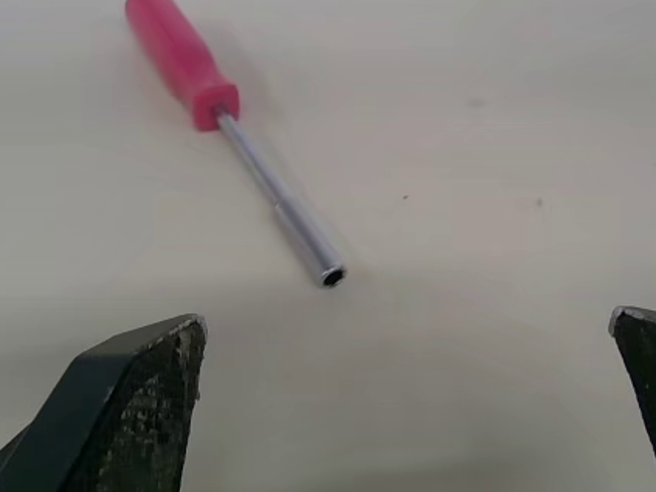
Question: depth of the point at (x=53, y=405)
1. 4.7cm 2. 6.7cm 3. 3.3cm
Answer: 2.

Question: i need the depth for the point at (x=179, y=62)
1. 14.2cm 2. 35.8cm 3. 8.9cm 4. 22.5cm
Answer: 4.

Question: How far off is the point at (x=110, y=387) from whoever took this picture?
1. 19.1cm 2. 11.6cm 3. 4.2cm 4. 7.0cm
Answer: 4.

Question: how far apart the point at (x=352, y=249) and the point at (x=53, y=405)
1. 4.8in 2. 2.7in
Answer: 1.

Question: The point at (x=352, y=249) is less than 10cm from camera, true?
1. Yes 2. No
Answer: 2.

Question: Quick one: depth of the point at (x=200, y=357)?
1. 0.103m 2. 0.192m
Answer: 1.

